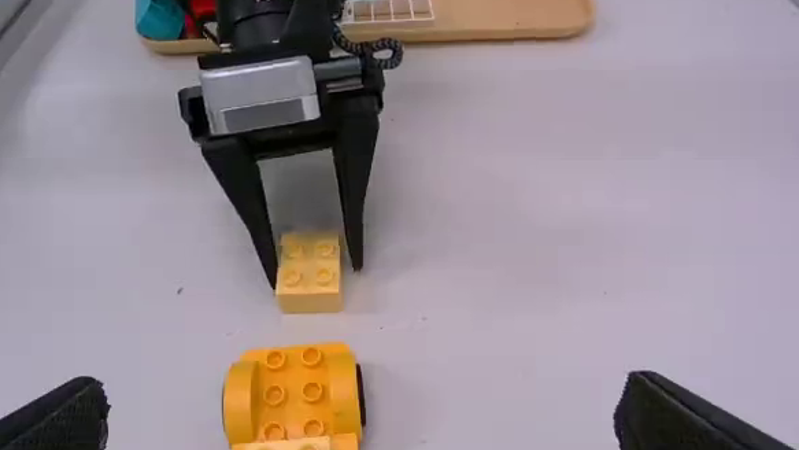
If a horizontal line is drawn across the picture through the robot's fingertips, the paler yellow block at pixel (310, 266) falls above it.
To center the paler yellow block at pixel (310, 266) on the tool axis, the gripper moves 2.8 cm left and 7.4 cm down.
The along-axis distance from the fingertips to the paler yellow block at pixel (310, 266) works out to 16.4 cm.
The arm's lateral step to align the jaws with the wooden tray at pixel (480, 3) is 10.0 cm right.
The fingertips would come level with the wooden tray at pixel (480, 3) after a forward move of 42.8 cm.
